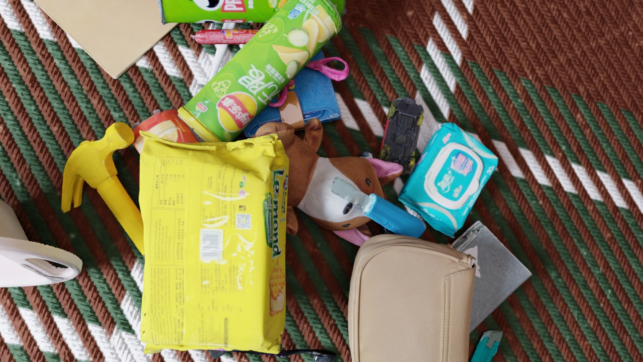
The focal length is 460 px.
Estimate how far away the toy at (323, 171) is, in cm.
56.4
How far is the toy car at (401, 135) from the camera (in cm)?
63.0
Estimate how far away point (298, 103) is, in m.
0.594
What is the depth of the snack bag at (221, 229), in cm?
49.2
